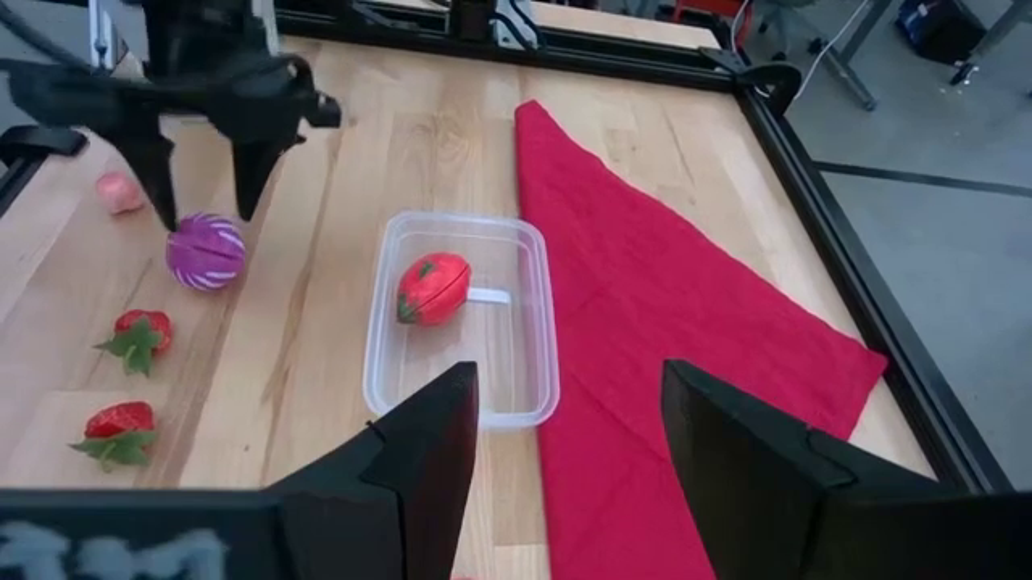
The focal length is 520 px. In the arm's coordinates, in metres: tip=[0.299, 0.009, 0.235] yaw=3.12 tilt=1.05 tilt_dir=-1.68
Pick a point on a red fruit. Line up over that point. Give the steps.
Red fruit: pixel (436, 279)
Where the gripper would land: below the image
Offset right in the image ≈ -0.041 m
Offset up in the image ≈ 0.187 m
Image right, in the arm's axes = (cos(yaw), sin(yaw)) = (cos(3.12), sin(3.12)) = (-1.000, 0.022)
Image up, in the arm's axes = (-sin(yaw), cos(yaw)) = (-0.022, -1.000)
Move = offset right · image right + offset up · image up = -0.041 · (-1.000, 0.022) + 0.187 · (-0.022, -1.000) = (0.037, -0.188) m
New position = tip + move = (0.299, 0.009) + (0.037, -0.188) = (0.336, -0.179) m
Distance to move = √(0.037² + (-0.188)²) = 0.192 m
Lined up before moving (within 0.02 m)? 0.192 ≥ 0.02, so no
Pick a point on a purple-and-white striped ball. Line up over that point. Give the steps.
Purple-and-white striped ball: pixel (205, 252)
Where the gripper would land: below the image
Offset right in the image ≈ -0.203 m
Offset up in the image ≈ 0.199 m
Image right, in the arm's axes = (cos(yaw), sin(yaw)) = (cos(3.12), sin(3.12)) = (-1.000, 0.022)
Image up, in the arm's axes = (-sin(yaw), cos(yaw)) = (-0.022, -1.000)
Move = offset right · image right + offset up · image up = -0.203 · (-1.000, 0.022) + 0.199 · (-0.022, -1.000) = (0.199, -0.203) m
New position = tip + move = (0.299, 0.009) + (0.199, -0.203) = (0.498, -0.194) m
Distance to move = √(0.199² + (-0.203)²) = 0.284 m
Lined up before moving (within 0.02 m)? 0.284 ≥ 0.02, so no
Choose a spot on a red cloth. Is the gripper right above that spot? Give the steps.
Red cloth: pixel (661, 300)
Where the gripper would land: below the image
Offset right in the image ≈ 0.152 m
Offset up in the image ≈ 0.228 m
Image right, in the arm's axes = (cos(yaw), sin(yaw)) = (cos(3.12), sin(3.12)) = (-1.000, 0.022)
Image up, in the arm's axes = (-sin(yaw), cos(yaw)) = (-0.022, -1.000)
Move = offset right · image right + offset up · image up = 0.152 · (-1.000, 0.022) + 0.228 · (-0.022, -1.000) = (-0.157, -0.225) m
New position = tip + move = (0.299, 0.009) + (-0.157, -0.225) = (0.142, -0.216) m
Distance to move = √((-0.157)² + (-0.225)²) = 0.274 m
Lined up (within 0.02 m)? 0.274 ≥ 0.02, so no
